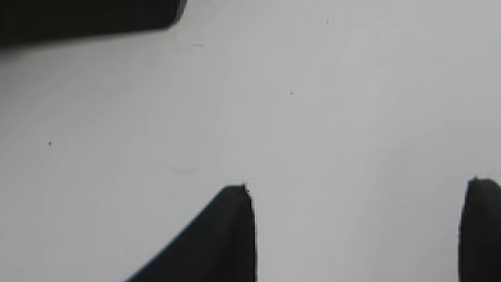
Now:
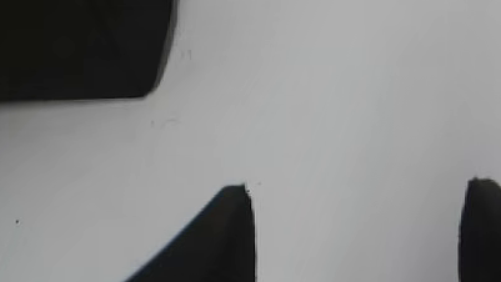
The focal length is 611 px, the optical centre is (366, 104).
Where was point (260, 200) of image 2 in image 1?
[291, 103]
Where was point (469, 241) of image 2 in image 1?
on the gripper
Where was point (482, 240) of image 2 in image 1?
on the gripper
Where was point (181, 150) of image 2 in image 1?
[207, 70]
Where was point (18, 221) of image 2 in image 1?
[43, 148]
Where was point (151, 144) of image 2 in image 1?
[177, 68]
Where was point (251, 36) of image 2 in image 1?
out of view
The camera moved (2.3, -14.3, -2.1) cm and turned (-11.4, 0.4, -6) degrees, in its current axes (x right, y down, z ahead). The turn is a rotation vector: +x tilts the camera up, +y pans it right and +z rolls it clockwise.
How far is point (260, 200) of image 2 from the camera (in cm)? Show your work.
In image 1: (291, 103)
Lens distortion: small
With the camera's turn undone = (291, 103) rotated by (11.4, -0.4, 6) degrees = (292, -28)
Parallax in y = -28 − 200 = -228 px
Pixels from centre = -28 − 104 = -132 px
Depth = (focal length × move down − pixels from centre × move ahead) ÷ parallax = (611 × (-14.3) − (-132) × (-2.1)) ÷ (-228) = (-8737.3 − 277.2) ÷ (-228) = -9014.5 ÷ (-228) = 39.5 cm
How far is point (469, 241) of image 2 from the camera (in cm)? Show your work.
In image 1: it moves with the camera, so can't triangulate
Depth ≈ 11.3 cm
